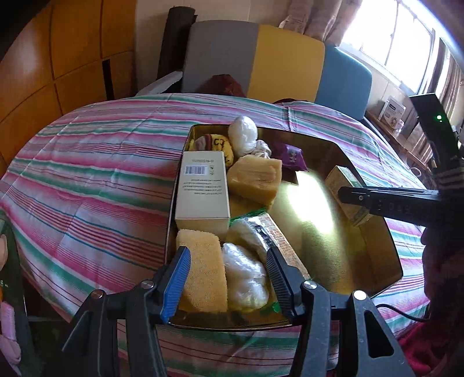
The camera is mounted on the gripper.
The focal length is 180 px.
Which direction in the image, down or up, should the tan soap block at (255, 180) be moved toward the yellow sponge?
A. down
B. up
A
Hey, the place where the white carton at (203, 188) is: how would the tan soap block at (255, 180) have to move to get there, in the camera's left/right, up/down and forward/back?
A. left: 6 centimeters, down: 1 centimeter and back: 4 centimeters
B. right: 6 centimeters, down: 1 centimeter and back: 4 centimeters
A
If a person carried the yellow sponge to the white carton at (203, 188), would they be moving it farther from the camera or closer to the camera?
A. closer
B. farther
B
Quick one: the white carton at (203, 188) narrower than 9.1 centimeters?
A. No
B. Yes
B
